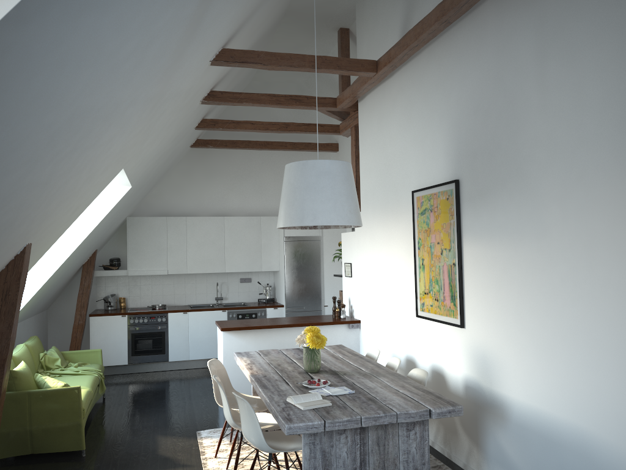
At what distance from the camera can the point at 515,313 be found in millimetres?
3669

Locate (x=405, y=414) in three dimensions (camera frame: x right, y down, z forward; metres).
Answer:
(0.55, 1.08, 3.26)

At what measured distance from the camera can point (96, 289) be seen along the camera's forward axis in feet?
28.5

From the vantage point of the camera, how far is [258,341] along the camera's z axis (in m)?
6.29

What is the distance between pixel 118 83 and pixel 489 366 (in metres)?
3.14

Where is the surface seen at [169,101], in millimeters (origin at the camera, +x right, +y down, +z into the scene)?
(-1244, -1154, 4703)

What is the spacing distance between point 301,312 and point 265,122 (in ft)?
10.1

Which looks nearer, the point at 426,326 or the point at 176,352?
the point at 426,326

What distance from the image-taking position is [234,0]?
4.01 metres

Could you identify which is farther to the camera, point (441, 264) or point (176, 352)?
point (176, 352)

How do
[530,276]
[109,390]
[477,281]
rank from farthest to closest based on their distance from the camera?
1. [109,390]
2. [477,281]
3. [530,276]

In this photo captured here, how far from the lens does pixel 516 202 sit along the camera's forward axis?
3.64 meters

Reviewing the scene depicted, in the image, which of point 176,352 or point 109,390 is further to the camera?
point 176,352

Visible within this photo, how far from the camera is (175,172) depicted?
29.7ft

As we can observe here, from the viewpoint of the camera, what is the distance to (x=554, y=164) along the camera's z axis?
3.29 m

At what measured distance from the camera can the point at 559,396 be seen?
327cm

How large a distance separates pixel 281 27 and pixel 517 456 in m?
5.85

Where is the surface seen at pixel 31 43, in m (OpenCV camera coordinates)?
(-0.98, -0.67, 1.89)

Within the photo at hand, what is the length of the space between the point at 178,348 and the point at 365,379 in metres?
4.88

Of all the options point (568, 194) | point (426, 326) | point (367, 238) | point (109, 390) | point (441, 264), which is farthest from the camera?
point (109, 390)

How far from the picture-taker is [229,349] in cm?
620

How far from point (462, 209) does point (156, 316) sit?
545cm

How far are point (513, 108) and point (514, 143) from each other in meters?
0.24
